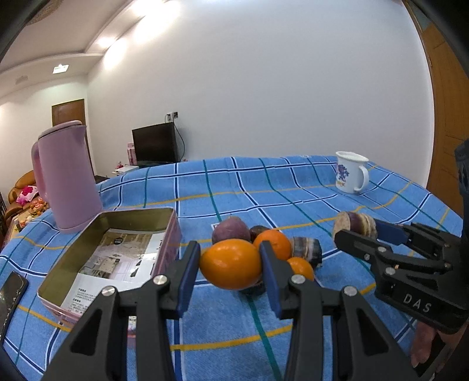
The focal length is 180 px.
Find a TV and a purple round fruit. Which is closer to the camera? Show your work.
TV: pixel (154, 145), depth ~ 187.6 cm
Purple round fruit: pixel (230, 229), depth ~ 21.1 cm
Compare the depths: 21.1 < 187.6
Closer to the camera: purple round fruit
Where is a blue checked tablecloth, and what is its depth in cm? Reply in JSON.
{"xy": [263, 188], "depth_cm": 44.5}
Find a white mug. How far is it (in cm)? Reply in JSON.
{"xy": [350, 173], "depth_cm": 38.4}
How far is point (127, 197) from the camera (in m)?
0.401
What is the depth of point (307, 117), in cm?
119.4
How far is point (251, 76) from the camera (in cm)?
124.8
